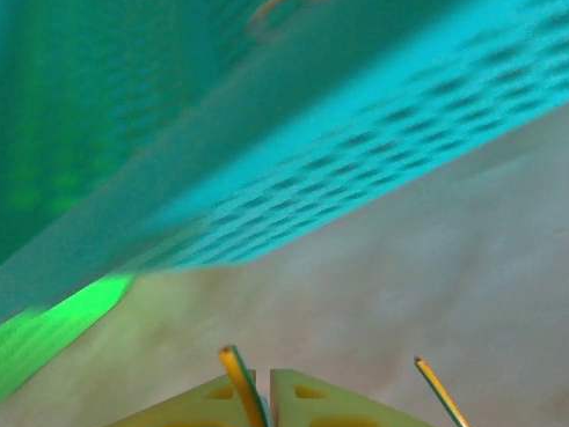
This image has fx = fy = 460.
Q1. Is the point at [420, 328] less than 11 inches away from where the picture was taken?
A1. yep

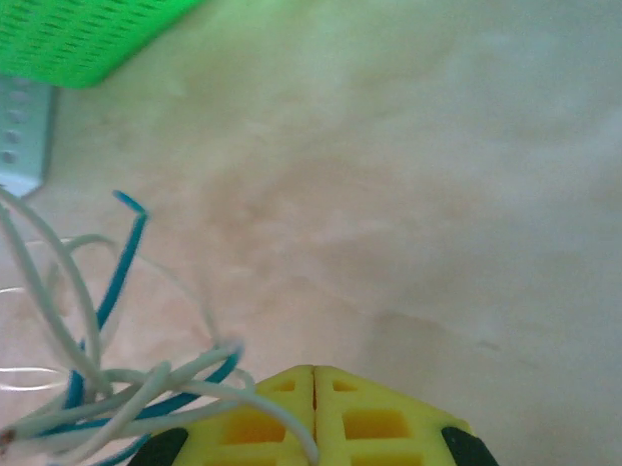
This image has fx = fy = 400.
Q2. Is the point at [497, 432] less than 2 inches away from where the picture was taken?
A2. nope

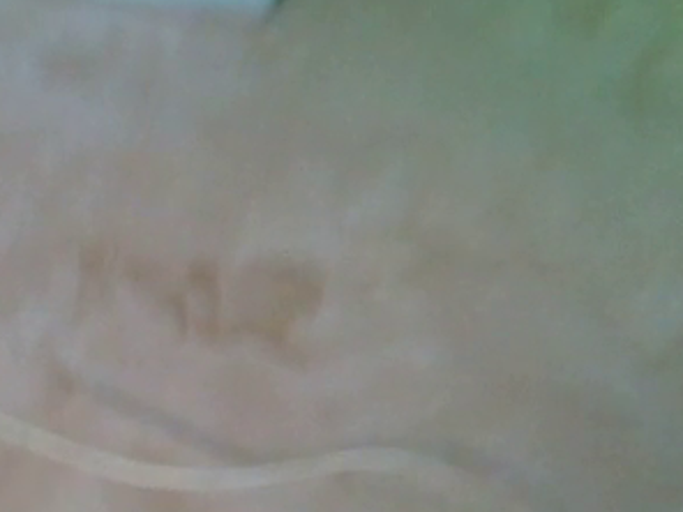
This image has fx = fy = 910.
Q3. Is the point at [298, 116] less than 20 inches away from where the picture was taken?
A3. yep

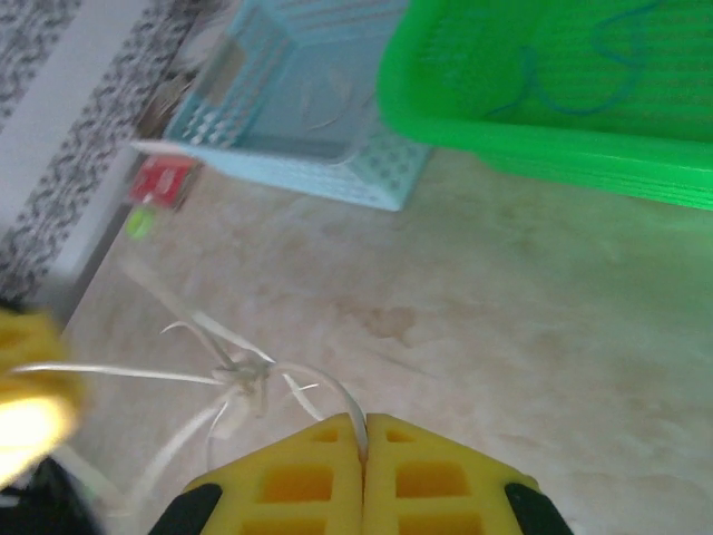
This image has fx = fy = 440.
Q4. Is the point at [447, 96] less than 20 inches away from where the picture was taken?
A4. yep

